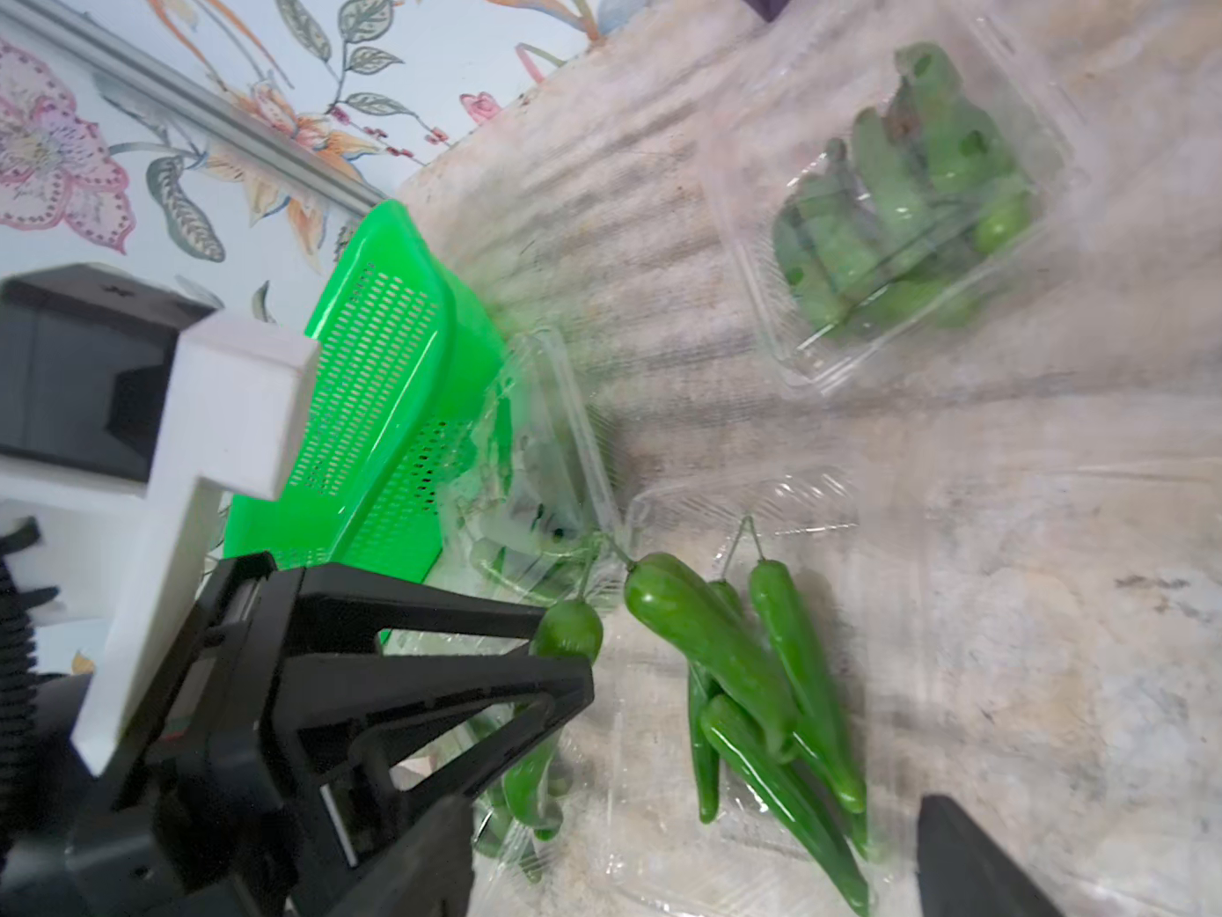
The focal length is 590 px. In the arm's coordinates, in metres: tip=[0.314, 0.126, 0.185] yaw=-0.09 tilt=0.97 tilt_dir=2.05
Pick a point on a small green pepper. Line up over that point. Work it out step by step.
Small green pepper: at (732, 733)
Where the gripper would land: (980, 765)
Error right in the picture ≈ -0.089 m
Error up in the picture ≈ 0.009 m
Picture right, in the arm's axes = (cos(yaw), sin(yaw)) = (cos(-0.09), sin(-0.09)) = (0.996, -0.090)
Picture up, in the arm's axes = (-sin(yaw), cos(yaw)) = (0.090, 0.996)
Move = error right × picture right + error up × picture up = -0.089 × (0.996, -0.090) + 0.009 × (0.090, 0.996) = (-0.088, 0.017) m
New position = tip + move = (0.314, 0.126) + (-0.088, 0.017) = (0.226, 0.143) m
Length of the move = √((-0.088)² + 0.017²) = 0.090 m
Already lined up (within 0.02 m)? 0.090 ≥ 0.02, so no
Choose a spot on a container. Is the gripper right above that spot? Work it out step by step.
Container: at (925, 231)
Where the gripper would land: (980, 765)
Error right in the picture ≈ 0.015 m, ignoring height (the point only appears left of the landing spot because of the viewpoint)
Error up in the picture ≈ 0.197 m
Picture right, in the arm's axes = (cos(yaw), sin(yaw)) = (cos(-0.09), sin(-0.09)) = (0.996, -0.090)
Picture up, in the arm's axes = (-sin(yaw), cos(yaw)) = (0.090, 0.996)
Move = error right × picture right + error up × picture up = 0.015 × (0.996, -0.090) + 0.197 × (0.090, 0.996) = (0.033, 0.195) m
New position = tip + move = (0.314, 0.126) + (0.033, 0.195) = (0.347, 0.321) m
Length of the move = √(0.033² + 0.195²) = 0.198 m
Lined up (within 0.02 m)? 0.198 ≥ 0.02, so no
